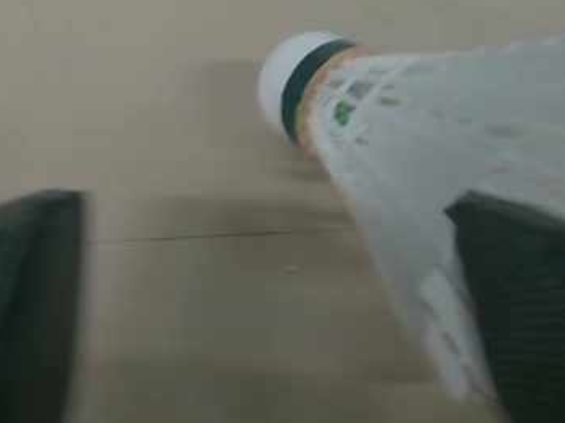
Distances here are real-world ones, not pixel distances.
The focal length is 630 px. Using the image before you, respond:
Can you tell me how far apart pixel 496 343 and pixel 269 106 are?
0.234 feet

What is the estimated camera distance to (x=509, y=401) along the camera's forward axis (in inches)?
3.28

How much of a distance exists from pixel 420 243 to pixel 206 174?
0.176ft

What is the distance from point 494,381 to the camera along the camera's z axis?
3.39 inches

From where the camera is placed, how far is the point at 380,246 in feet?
0.357

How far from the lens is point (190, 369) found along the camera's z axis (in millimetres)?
107

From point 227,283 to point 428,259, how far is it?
0.125ft

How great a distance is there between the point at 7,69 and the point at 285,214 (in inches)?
3.42

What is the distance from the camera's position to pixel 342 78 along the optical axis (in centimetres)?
12.3

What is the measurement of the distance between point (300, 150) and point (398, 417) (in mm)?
64

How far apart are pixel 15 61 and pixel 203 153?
0.063m

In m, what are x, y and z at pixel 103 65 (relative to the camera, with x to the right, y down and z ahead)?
(-0.047, -0.039, 0.160)

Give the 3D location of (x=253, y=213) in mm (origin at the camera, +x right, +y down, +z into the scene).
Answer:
(-6, 0, 133)

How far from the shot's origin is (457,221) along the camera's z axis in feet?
0.326

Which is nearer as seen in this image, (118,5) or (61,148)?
(61,148)

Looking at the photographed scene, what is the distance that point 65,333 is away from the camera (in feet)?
0.273

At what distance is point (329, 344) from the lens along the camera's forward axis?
4.42 inches

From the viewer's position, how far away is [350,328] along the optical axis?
115mm

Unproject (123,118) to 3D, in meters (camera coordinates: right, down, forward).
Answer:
(-0.039, -0.022, 0.148)
